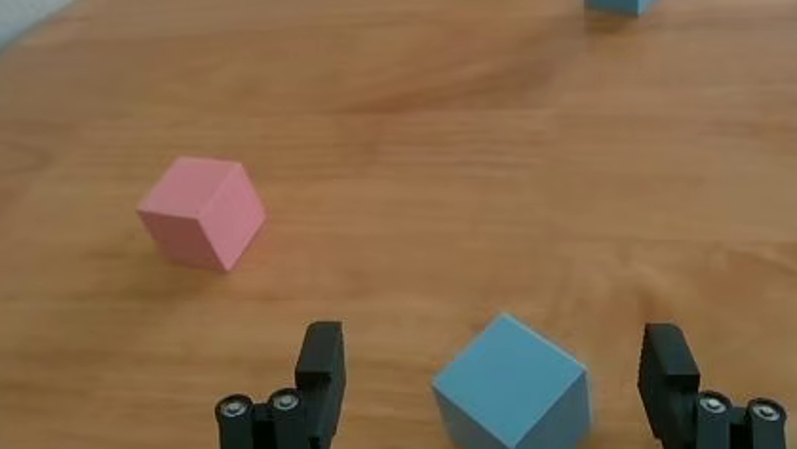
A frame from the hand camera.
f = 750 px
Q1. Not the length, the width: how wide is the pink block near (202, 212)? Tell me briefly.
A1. Close to 42 mm.

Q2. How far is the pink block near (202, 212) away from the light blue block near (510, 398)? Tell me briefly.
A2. Straight line: 136 mm.

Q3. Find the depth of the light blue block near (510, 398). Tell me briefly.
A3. The depth is 191 mm.

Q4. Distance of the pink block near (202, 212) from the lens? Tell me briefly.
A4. The depth is 269 mm.

